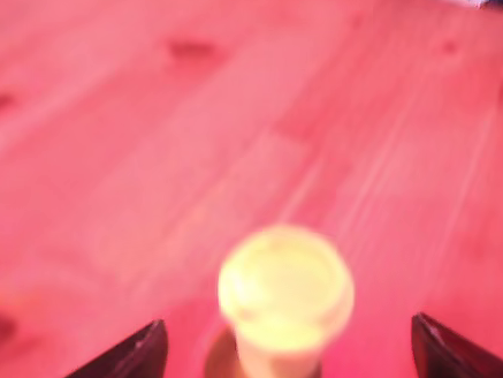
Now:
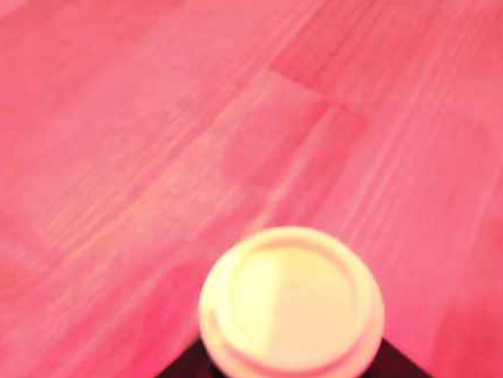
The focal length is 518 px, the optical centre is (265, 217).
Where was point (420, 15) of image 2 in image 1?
[392, 82]
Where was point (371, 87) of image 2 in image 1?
[353, 138]
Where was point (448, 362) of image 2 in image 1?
hidden
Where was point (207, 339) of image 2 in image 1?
[226, 299]
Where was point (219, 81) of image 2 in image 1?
[230, 143]
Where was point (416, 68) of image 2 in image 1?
[390, 122]
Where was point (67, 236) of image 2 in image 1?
[117, 264]
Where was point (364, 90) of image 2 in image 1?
[348, 141]
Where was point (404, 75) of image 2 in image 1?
[381, 128]
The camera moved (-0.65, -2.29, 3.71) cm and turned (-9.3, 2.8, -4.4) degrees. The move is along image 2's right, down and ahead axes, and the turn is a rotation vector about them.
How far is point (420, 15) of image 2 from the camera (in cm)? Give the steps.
Same point in image 1: (392, 82)
Lens distortion: small
Corrected for the turn = (392, 82) rotated by (9.3, -2.8, 4.4) degrees = (385, 0)
Disparity in x = 385 - 420 = -35 px
Pixels from centre = 385 - 265 = 120 px
Depth = (focal length * move right - pixels from centre * move ahead) / disparity = (518 * (-0.65) - 120 * 3.71) / (-35) = (-336.7 - 445.2) / (-35) = -781.9 / (-35) = 22.3 cm
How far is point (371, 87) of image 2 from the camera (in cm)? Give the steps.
Same point in image 1: (353, 138)
Lens distortion: small
Corrected for the turn = (353, 138) rotated by (9.3, -2.8, 4.4) degrees = (339, 56)
Disparity in x = 339 - 371 = -32 px
Pixels from centre = 339 - 265 = 74 px
Depth = (focal length * move right - pixels from centre * move ahead) / disparity = (518 * (-0.65) - 74 * 3.71) / (-32) = (-336.7 - 274.54) / (-32) = -611.24 / (-32) = 19.1 cm
